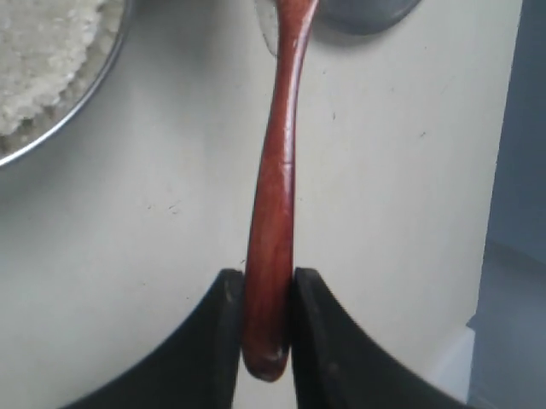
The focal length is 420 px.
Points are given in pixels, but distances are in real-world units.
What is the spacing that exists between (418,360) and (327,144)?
447mm

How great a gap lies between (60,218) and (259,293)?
14.9 centimetres

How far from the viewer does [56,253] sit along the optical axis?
0.713ft

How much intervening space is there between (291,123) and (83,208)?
14.8 centimetres

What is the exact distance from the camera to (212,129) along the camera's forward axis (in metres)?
0.254

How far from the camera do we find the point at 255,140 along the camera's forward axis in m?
0.279

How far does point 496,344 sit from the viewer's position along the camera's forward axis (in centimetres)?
108.2

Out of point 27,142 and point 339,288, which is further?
point 339,288

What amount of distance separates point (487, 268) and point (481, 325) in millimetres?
188

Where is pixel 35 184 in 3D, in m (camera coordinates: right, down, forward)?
(-0.111, -0.001, 0.200)

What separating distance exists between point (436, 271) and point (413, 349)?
12.6 centimetres

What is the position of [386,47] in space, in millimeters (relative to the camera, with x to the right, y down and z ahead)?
(90, -111, 334)

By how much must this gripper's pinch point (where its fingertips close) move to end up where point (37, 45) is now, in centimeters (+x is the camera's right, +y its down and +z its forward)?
(-7.4, -7.7, 1.6)

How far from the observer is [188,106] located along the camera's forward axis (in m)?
0.238

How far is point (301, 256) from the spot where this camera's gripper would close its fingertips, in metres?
0.237

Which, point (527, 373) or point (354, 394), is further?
point (527, 373)

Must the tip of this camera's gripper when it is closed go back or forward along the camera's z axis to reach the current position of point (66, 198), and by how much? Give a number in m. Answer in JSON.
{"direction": "forward", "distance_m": 0.091}

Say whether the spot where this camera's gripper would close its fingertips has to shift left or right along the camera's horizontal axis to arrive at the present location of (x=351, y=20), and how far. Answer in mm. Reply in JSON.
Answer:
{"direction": "right", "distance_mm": 54}

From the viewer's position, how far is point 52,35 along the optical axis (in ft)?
0.454

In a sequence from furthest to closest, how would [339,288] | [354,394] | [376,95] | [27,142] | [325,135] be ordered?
[339,288] > [376,95] > [325,135] > [27,142] > [354,394]

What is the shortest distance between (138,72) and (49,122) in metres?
0.082

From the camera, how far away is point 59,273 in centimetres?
22.2

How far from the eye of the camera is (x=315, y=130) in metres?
0.313

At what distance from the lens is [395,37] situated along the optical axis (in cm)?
33.6

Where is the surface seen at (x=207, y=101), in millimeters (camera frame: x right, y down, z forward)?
(-37, -50, 245)

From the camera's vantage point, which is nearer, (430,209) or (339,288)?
(339,288)

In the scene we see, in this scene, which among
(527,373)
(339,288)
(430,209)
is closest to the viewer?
(339,288)
